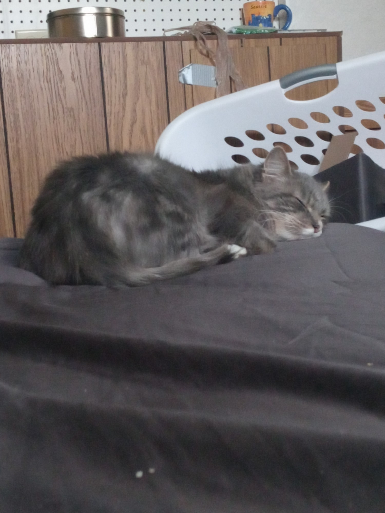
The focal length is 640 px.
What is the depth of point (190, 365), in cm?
69.0
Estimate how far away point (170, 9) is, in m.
1.469
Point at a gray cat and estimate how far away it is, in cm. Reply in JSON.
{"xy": [163, 216], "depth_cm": 95.0}
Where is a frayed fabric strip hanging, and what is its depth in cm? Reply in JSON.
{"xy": [216, 56], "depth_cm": 125.6}
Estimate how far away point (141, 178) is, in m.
0.959
